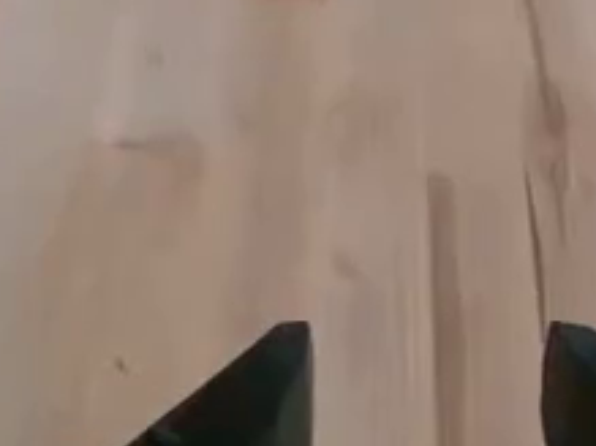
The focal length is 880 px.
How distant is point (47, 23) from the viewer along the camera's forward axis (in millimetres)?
347

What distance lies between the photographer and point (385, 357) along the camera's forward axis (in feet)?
1.016

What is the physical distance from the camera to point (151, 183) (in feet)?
1.058

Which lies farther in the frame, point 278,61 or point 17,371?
point 278,61

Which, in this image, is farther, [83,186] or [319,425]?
[83,186]

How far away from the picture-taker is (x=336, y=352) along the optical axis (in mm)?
307

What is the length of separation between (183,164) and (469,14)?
16.2cm

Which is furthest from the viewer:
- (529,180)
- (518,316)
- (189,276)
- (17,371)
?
(529,180)

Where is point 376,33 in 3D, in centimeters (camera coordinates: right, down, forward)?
(3.5, -8.3, 38.6)

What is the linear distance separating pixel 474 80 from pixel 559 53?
0.052 m

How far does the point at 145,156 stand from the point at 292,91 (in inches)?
2.69

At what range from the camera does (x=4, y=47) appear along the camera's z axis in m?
0.337

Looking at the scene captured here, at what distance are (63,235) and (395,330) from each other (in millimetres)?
119

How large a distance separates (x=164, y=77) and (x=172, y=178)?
0.046 metres

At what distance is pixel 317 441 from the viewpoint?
290 millimetres

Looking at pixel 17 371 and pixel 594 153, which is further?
pixel 594 153

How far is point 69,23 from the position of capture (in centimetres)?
35.0

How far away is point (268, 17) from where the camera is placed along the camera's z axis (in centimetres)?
37.6

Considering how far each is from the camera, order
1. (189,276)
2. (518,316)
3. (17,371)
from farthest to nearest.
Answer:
(518,316), (189,276), (17,371)

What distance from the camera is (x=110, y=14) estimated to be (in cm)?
35.7

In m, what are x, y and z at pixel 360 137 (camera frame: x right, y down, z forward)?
(0.026, -0.034, 0.355)

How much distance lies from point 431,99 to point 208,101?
0.096 metres

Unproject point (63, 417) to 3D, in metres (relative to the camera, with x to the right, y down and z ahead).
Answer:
(-0.071, 0.059, 0.275)
